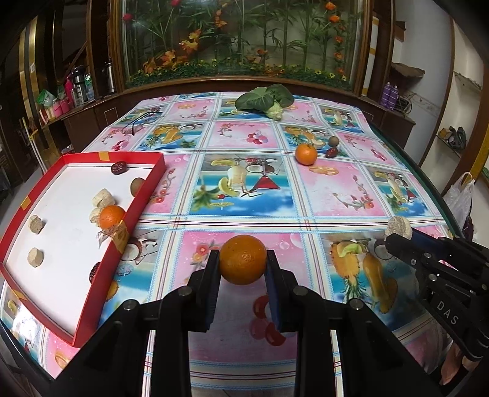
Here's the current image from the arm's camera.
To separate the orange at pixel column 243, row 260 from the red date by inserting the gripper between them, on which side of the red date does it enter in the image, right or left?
Right.
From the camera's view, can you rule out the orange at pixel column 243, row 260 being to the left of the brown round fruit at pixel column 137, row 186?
Yes.
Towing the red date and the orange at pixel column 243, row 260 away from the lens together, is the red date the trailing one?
No.
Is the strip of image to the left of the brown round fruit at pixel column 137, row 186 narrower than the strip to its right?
Yes.
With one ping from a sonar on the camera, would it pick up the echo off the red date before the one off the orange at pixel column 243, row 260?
No.
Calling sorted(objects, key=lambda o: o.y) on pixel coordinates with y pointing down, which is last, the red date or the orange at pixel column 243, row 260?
The orange.
